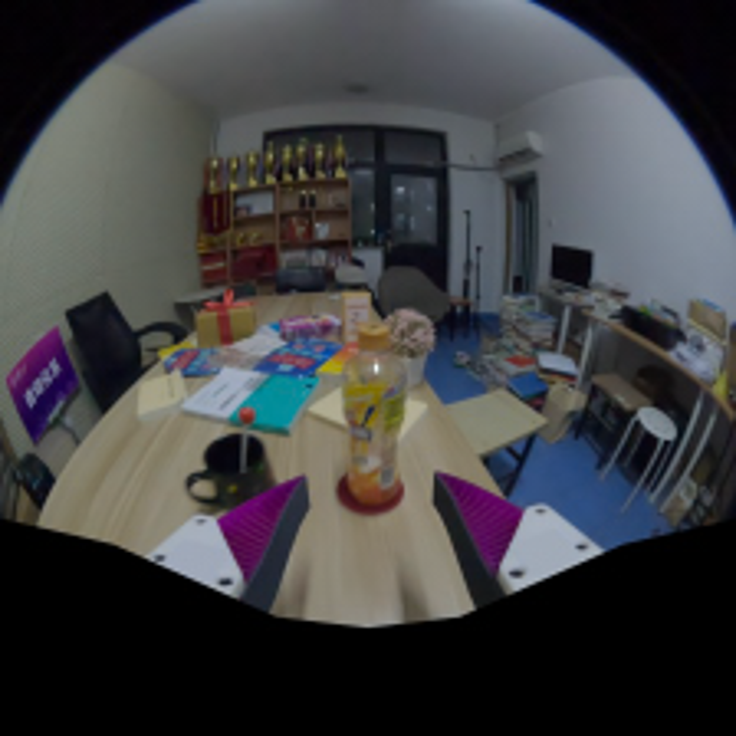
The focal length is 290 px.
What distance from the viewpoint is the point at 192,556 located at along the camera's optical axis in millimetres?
72

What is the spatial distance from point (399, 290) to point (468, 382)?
1.138 meters

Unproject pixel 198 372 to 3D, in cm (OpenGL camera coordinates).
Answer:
(-45.7, -1.6, -68.0)

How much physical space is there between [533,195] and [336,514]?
371.2 cm

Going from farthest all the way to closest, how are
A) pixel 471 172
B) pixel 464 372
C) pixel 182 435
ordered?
pixel 471 172 → pixel 464 372 → pixel 182 435

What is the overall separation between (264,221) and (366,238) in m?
1.267

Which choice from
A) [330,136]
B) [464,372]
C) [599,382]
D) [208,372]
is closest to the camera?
[208,372]

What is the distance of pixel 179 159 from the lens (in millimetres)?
1844

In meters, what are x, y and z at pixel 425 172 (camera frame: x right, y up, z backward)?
(0.736, 2.502, -3.030)

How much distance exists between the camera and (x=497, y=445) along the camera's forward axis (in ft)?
2.856

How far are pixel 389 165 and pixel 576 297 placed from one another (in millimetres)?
2670

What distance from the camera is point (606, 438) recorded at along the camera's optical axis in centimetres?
140.6

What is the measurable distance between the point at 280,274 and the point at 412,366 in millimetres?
2076

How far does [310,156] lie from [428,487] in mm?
3569

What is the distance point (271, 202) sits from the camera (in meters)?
2.854

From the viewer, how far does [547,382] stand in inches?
65.15

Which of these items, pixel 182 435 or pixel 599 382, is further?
pixel 599 382

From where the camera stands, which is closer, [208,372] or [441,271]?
[208,372]

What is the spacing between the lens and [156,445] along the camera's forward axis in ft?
1.356

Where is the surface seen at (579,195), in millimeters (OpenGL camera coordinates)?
(1922, 1556, -1667)

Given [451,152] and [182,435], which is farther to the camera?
[451,152]

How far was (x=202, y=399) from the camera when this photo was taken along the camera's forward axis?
0.546m

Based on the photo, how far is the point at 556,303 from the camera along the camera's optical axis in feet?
7.930
